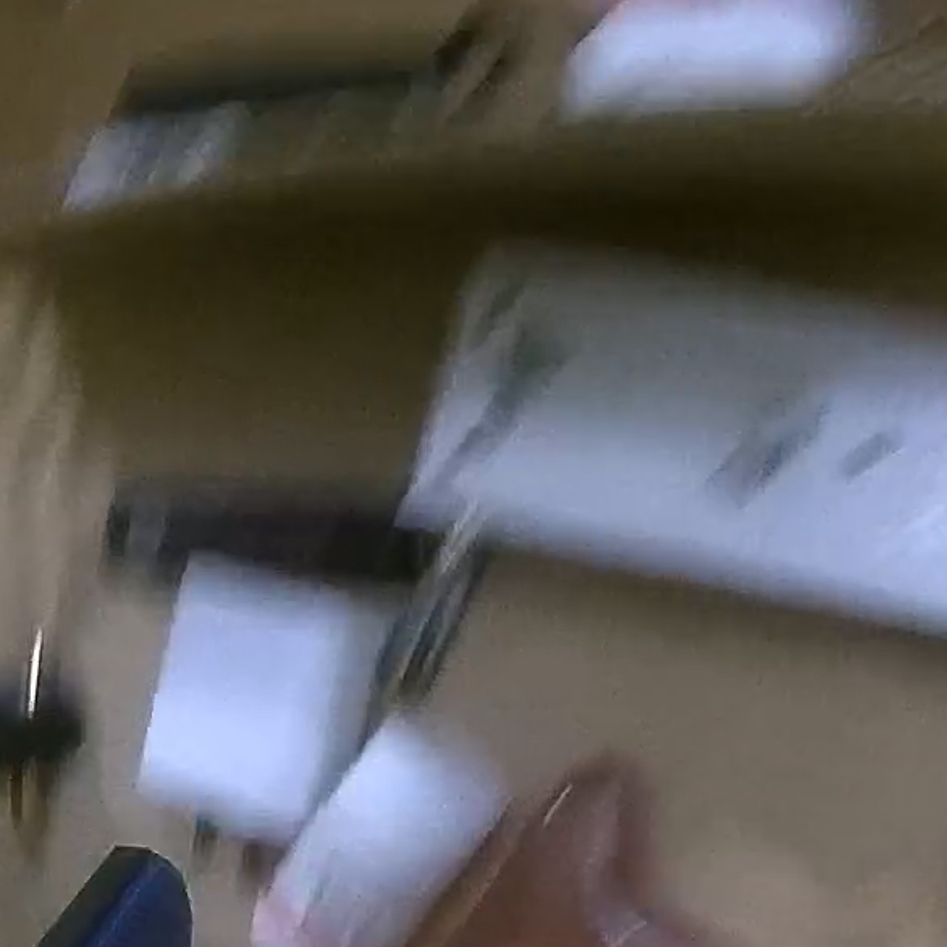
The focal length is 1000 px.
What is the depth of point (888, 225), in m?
0.170
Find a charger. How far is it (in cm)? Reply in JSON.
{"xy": [262, 713], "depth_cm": 17.8}
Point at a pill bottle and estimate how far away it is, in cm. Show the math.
Location: (380, 858)
Edge pixels: (314, 815), (431, 912)
Size in pixels = √((431 - 314)² + (912 - 815)²) = 152 px
Actual size ≈ 2.7 cm
Distance = focal length × actual size / size in pixels = 1000 × 2.7 / 152 = 17.8 cm
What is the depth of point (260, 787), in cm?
17.6
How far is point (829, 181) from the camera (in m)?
0.143
